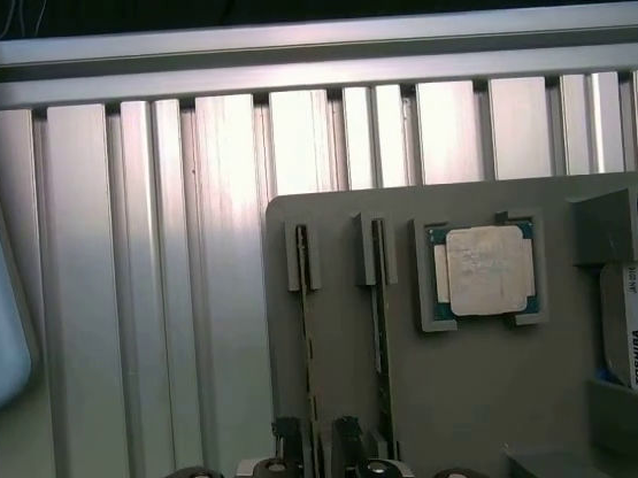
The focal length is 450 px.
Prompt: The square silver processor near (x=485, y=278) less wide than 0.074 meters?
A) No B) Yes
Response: B) Yes

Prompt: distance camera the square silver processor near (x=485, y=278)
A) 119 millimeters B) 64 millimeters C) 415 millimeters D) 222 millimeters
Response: D) 222 millimeters

